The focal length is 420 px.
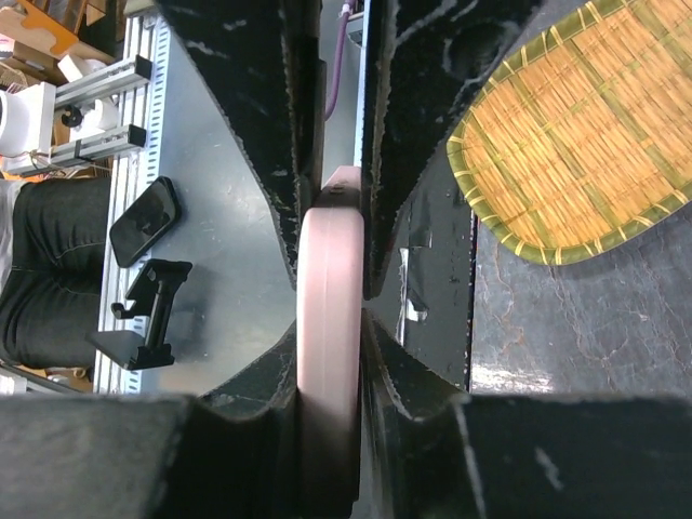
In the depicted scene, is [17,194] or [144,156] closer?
[144,156]

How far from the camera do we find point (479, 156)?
360mm

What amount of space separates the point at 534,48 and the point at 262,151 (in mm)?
335

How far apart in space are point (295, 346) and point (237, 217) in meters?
0.447

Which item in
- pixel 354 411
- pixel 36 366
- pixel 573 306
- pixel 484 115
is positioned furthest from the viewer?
pixel 36 366

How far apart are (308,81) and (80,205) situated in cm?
94.0

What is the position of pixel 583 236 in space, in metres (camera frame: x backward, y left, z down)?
(-0.310, -0.176, -0.018)

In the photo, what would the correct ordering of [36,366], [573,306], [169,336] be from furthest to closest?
[36,366] → [169,336] → [573,306]

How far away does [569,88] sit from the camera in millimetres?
328

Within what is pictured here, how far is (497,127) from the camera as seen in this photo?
0.356 meters

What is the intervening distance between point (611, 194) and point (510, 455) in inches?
13.33

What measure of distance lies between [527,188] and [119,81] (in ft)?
2.084

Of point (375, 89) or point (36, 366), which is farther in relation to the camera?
point (36, 366)

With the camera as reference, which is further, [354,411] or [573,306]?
[573,306]

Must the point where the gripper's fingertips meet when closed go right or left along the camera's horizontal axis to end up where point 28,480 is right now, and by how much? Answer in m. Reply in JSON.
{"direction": "left", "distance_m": 0.021}

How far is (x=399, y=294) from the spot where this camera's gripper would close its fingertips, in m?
0.264

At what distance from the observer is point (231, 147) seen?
1.791 ft

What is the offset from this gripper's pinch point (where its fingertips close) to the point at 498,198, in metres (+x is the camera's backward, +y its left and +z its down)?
(-0.200, -0.130, -0.072)

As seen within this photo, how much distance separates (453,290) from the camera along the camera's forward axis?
0.382 metres

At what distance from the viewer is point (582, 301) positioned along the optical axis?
12.94 inches

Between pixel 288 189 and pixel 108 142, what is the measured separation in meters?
0.703

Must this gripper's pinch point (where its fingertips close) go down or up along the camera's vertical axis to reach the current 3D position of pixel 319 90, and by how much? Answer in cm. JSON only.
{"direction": "up", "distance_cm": 5.3}

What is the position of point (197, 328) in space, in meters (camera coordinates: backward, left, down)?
(-0.557, 0.194, 0.090)

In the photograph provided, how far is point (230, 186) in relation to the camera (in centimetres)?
54.2

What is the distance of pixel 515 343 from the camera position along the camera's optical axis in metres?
0.353

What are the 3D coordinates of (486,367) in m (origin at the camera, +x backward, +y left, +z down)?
(-0.364, -0.122, 0.092)

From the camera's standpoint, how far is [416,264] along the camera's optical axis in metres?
0.401
